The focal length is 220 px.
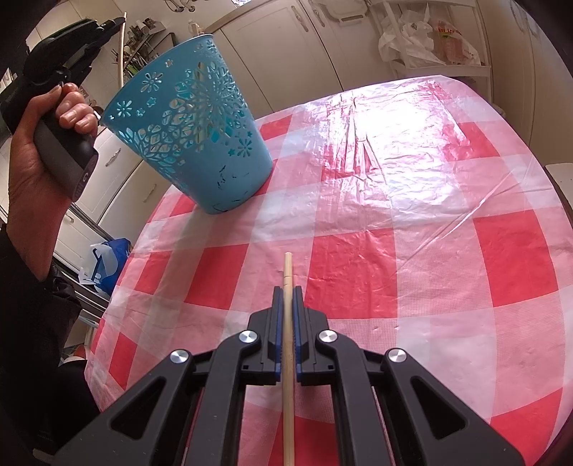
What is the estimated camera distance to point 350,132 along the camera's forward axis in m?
0.204

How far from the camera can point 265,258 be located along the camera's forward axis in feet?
0.528

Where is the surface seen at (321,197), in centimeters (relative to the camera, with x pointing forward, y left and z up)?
(17.0, -2.6, 3.4)

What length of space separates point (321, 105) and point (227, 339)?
1.042 feet

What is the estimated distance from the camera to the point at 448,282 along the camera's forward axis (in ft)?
0.303

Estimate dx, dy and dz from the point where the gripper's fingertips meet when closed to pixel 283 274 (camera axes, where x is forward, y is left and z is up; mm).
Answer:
(17, 4, 14)

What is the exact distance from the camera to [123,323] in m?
0.196

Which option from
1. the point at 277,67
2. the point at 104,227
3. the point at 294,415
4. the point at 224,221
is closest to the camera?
the point at 294,415

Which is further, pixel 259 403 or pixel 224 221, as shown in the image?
pixel 224 221

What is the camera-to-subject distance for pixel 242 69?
2.632ft

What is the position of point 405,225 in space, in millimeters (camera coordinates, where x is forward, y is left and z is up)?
(123, -73, 9)

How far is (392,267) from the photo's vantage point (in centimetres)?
11.4

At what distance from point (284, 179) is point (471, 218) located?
164 mm

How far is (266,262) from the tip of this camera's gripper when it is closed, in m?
0.039

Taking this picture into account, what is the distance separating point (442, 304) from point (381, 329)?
3.5 cm

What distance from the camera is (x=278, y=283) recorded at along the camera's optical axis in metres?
0.143

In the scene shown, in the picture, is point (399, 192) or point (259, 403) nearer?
point (259, 403)

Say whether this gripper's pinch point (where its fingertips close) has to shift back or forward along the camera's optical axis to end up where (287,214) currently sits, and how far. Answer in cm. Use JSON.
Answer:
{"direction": "forward", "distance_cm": 4.8}

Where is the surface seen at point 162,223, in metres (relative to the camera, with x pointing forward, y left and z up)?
(0.280, 0.180, 0.024)

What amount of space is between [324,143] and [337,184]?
70 mm

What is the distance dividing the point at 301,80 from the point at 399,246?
39.69 inches

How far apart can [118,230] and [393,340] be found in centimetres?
130.2

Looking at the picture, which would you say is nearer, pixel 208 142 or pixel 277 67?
pixel 208 142

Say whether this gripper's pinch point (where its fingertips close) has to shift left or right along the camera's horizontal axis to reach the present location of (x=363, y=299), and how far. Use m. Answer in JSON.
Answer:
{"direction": "right", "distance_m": 0.040}

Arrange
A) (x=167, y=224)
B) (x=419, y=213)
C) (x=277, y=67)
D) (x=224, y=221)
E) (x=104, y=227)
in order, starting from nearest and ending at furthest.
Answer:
(x=419, y=213)
(x=224, y=221)
(x=167, y=224)
(x=277, y=67)
(x=104, y=227)

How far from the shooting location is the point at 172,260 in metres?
0.218

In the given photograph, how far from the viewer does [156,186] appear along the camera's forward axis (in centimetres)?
117.4
